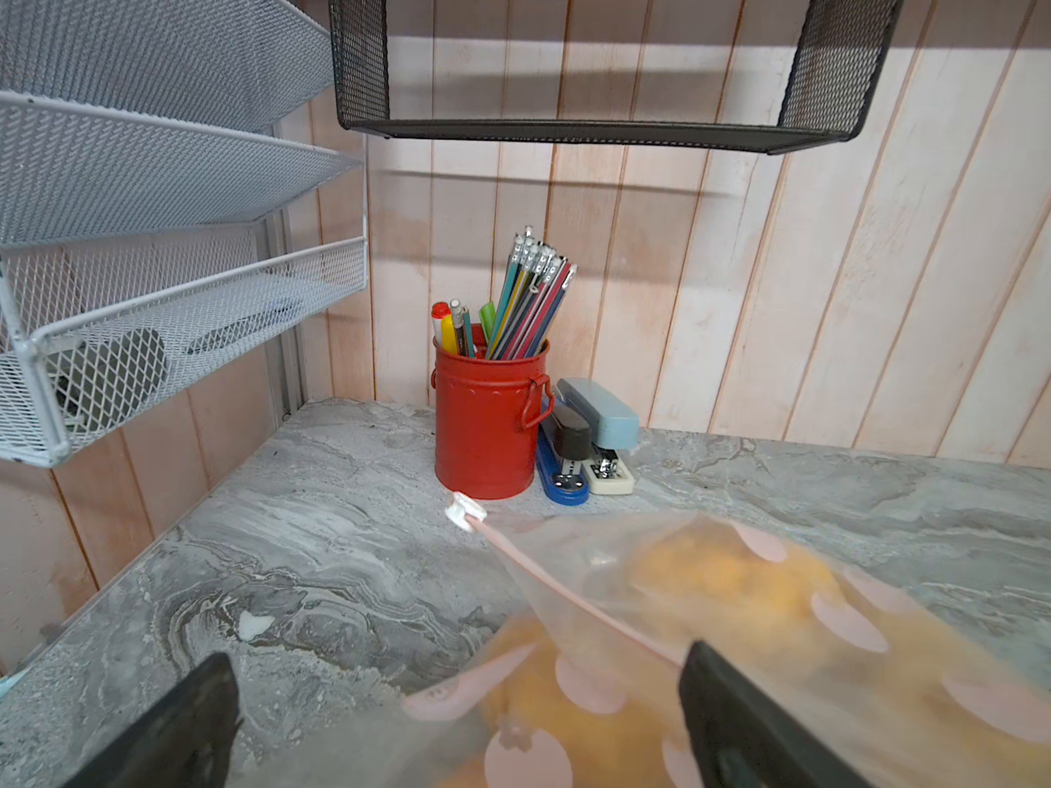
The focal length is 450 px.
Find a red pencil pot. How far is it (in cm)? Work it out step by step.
Position in the image: (490, 394)
Opposite edges: (490, 360), (496, 499)
Size in pixels = sqrt((496 - 490)**2 + (499 - 360)**2) = 139 px
Actual size ~ 11.0 cm
Depth = focal length * actual size / size in pixels = 450 * 11.0 / 139 = 35.6 cm
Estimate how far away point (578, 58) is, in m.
0.381
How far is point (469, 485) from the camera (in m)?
0.368
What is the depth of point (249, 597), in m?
0.279
